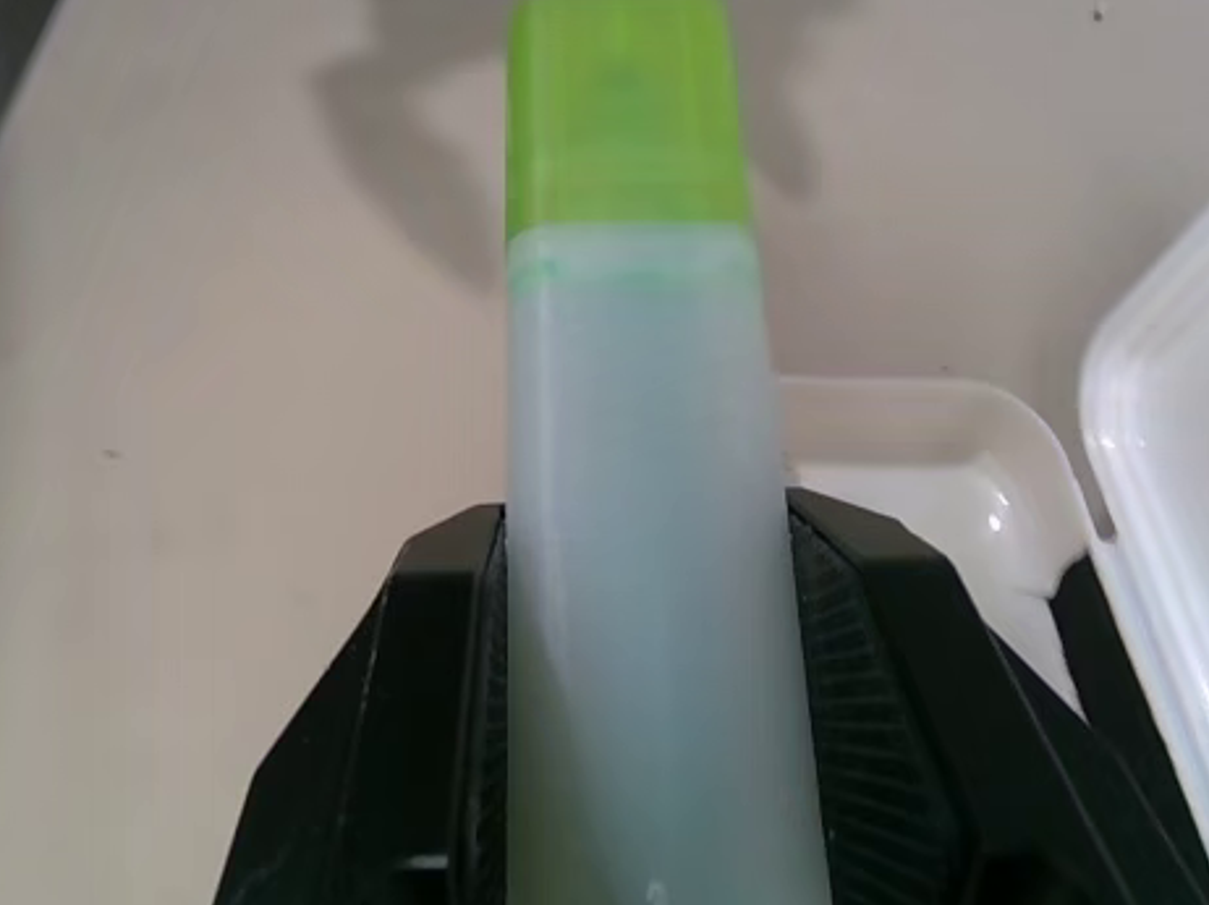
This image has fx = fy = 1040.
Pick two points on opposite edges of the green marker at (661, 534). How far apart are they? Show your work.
Physical size ~ 2.4 cm
Edge pixels: (508, 534), (786, 534)
Size in pixels = 786 - 508 = 278 px
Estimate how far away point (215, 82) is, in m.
0.243
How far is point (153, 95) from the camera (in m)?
0.238
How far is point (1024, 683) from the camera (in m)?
0.066
